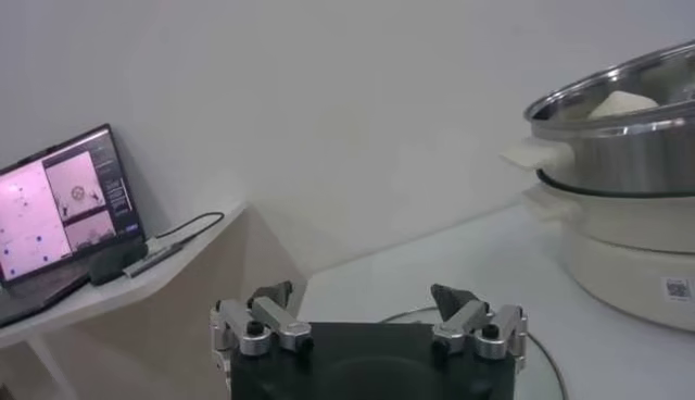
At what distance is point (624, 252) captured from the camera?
34.1cm

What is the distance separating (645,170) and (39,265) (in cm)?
101.6

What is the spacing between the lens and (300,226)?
0.757 meters

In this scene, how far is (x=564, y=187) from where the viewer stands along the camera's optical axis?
36.9 cm

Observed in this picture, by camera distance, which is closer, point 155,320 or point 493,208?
point 493,208

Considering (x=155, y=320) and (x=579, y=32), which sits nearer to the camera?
(x=579, y=32)

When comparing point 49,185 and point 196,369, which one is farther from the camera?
point 196,369

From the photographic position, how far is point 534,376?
0.355 metres

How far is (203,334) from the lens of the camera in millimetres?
847

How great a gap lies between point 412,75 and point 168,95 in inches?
18.72

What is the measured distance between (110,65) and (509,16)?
757 millimetres

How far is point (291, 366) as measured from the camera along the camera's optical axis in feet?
0.451

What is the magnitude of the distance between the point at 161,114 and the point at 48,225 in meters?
0.339

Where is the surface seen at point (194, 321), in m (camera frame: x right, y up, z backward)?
(-0.364, -0.282, -0.839)

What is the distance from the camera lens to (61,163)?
2.401ft

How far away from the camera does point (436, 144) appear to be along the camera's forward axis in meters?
0.691

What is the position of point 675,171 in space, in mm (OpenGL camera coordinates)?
(251, 23, -271)

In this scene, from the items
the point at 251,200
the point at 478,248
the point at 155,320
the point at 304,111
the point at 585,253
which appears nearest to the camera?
the point at 585,253

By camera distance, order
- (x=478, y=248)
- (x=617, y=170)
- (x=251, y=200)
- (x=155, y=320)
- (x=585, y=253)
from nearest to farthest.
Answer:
(x=617, y=170), (x=585, y=253), (x=478, y=248), (x=251, y=200), (x=155, y=320)

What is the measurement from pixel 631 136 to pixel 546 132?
3.30 inches

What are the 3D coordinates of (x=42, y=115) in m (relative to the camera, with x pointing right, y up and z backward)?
(-0.636, 0.178, -0.734)

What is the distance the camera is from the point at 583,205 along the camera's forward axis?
0.353 metres

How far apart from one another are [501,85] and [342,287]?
1.556 feet
